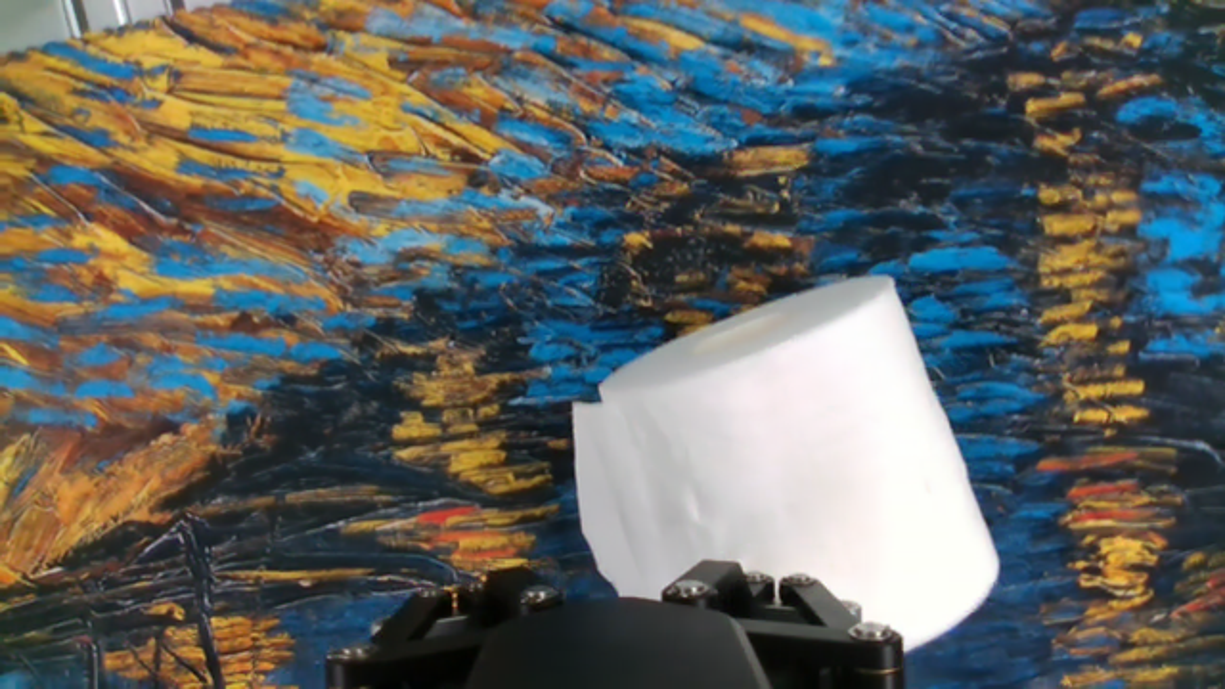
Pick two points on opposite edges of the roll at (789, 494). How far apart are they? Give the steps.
Real size ≈ 12.7 cm
Endpoints: (600, 569), (949, 432)
Apparent size = sqrt((949 - 600)^2 + (569 - 432)^2) = 375 px
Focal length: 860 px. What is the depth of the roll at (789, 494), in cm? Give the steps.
Distance = focal length * real size / apparent size = 860 * 12.7 / 375 = 29.1 cm
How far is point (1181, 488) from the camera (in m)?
0.381
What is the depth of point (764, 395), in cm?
26.9
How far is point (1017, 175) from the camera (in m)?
0.364
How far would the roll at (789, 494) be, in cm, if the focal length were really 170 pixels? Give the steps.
Distance = focal length * real size / apparent size = 170 * 12.7 / 375 = 5.8 cm
